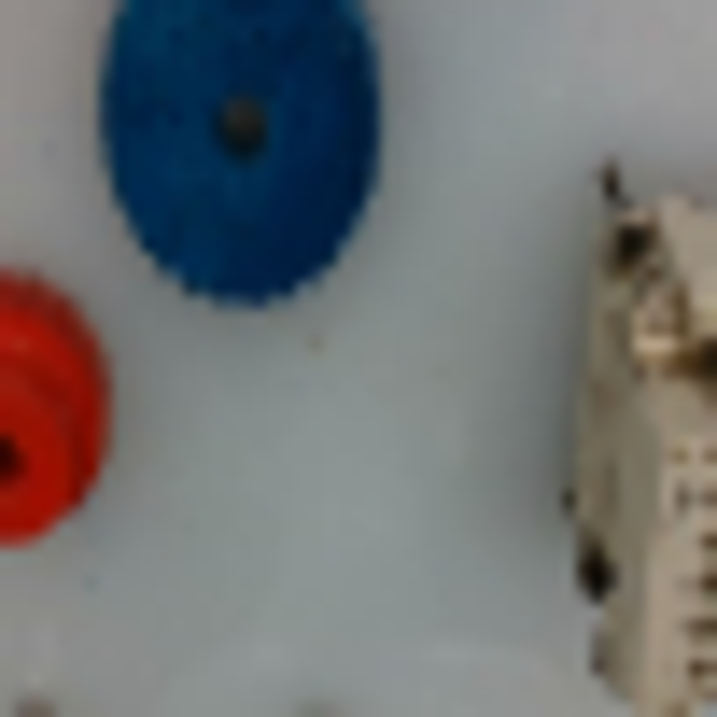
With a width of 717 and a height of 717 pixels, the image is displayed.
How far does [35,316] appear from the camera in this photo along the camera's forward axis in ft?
0.94

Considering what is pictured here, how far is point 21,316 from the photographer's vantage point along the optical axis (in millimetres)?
285

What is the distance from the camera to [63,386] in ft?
0.94

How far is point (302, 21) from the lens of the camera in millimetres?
256

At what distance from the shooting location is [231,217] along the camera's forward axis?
0.887 feet

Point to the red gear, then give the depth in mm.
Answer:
(7, 400), 280 mm

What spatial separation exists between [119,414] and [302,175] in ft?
0.29

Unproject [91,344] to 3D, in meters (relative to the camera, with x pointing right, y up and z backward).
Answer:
(-0.075, 0.004, -0.294)

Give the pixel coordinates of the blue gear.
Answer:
(246, 105)

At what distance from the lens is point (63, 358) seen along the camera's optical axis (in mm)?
286

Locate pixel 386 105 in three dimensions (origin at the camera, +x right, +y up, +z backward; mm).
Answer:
(7, 66, -272)

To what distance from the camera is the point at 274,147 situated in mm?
265

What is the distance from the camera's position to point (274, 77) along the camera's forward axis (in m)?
0.26
